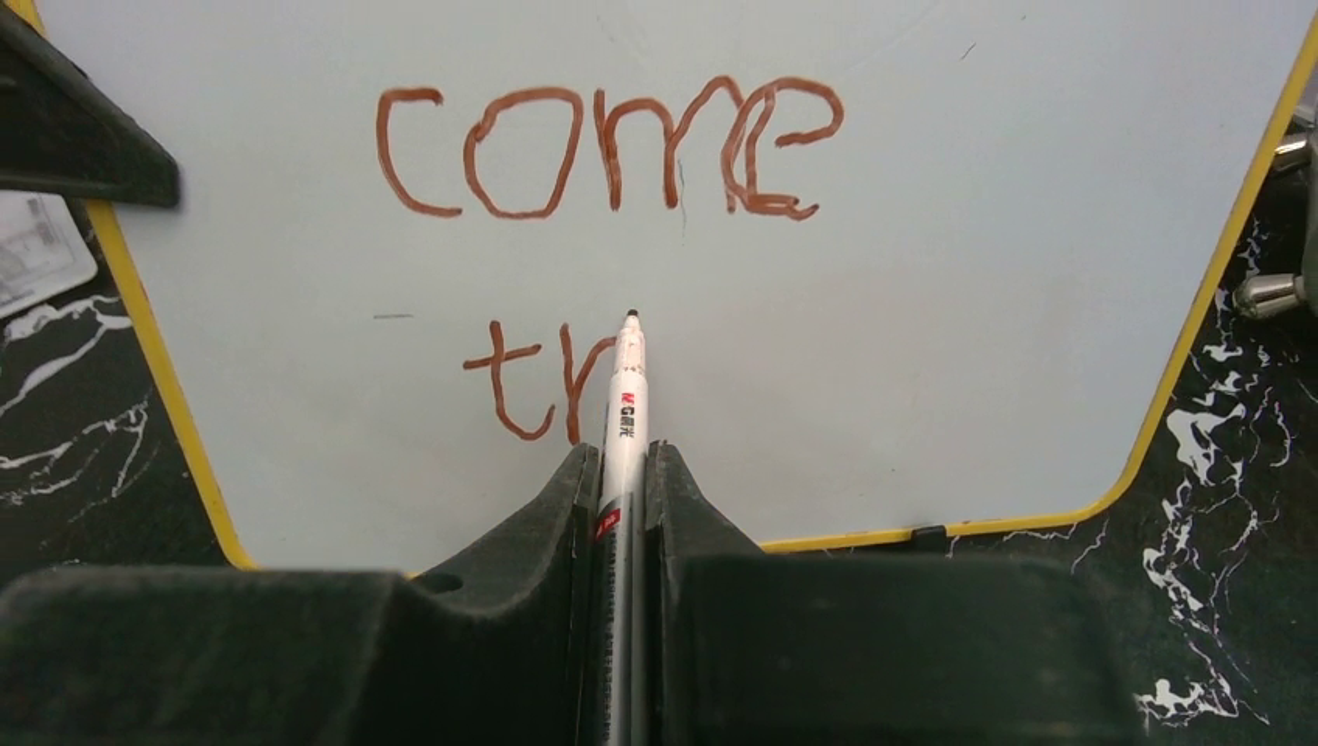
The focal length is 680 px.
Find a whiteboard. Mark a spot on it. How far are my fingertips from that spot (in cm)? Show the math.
Where the fingertips would meet: pixel (625, 459), depth ≈ 14.9 cm
Whiteboard: pixel (913, 244), depth ≈ 20.7 cm
Forward = object depth - fingertip depth = 20.7 - 14.9 = 5.8 cm
Right of the fingertips ≈ 8.6 cm
Down from the fingertips ≈ -5.9 cm
Total distance = √(forward² + right² + down²) = √(5.8² + 8.6² + (-5.9)²) = 11.9 cm
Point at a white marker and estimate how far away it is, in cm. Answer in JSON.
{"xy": [619, 524], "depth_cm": 12.0}
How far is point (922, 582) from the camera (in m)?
0.033
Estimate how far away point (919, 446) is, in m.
0.245
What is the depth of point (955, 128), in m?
0.191
